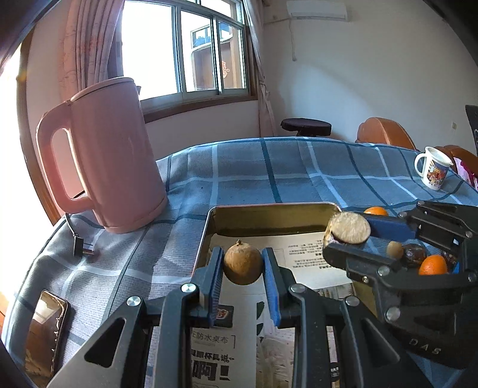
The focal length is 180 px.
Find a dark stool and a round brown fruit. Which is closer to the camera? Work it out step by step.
Dark stool: at (306, 127), depth ~ 181.6 cm
Round brown fruit: at (243, 260), depth ~ 10.1 cm
Compare the depths: 10.1 < 181.6
Answer: round brown fruit
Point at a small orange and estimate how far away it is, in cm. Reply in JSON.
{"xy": [382, 210], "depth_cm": 20.0}
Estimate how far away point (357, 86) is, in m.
1.614
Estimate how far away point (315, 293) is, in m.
0.072
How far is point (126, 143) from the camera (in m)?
0.212
